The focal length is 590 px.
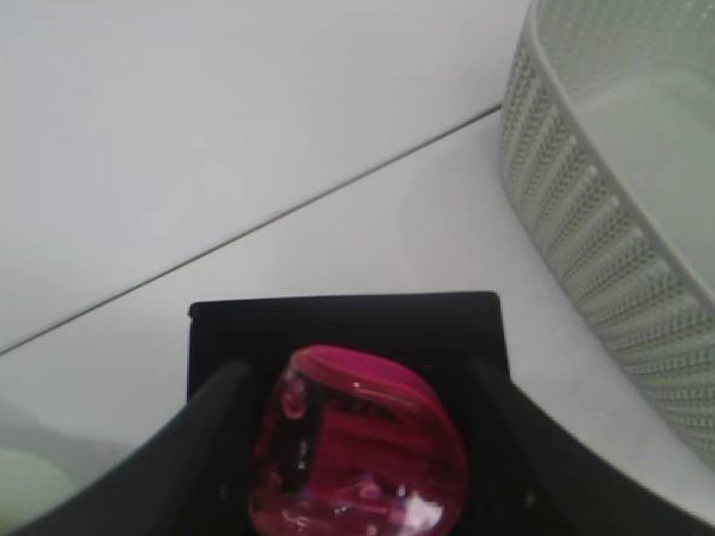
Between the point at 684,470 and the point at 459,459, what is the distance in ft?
0.541

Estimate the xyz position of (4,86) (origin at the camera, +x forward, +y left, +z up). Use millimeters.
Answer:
(265, 159, 82)

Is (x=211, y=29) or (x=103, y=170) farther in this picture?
(x=211, y=29)

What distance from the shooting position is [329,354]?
0.363 feet

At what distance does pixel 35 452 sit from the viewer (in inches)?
7.09

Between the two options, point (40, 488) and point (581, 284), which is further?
point (581, 284)

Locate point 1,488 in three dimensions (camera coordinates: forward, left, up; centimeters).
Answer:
(17.9, 10.6, -6.6)

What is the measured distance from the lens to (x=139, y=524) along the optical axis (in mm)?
68

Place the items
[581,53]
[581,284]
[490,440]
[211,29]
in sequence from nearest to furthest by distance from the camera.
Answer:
[490,440], [581,284], [581,53], [211,29]

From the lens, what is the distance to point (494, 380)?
109mm

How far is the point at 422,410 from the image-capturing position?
0.359 ft

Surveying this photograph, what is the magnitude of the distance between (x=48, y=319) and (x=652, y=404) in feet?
0.774

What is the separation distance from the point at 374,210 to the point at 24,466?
156 mm

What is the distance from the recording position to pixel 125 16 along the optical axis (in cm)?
27.9

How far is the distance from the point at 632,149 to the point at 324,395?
222 mm

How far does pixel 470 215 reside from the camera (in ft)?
0.845

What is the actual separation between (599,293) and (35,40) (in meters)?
0.268

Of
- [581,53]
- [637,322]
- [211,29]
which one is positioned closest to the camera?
[637,322]

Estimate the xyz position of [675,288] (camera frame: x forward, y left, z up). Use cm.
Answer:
(16.6, -8.7, -0.6)

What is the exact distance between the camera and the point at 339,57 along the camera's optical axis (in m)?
0.279

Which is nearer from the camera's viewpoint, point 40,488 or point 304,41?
point 40,488

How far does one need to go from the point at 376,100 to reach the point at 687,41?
145mm

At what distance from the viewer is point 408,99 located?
27.4cm
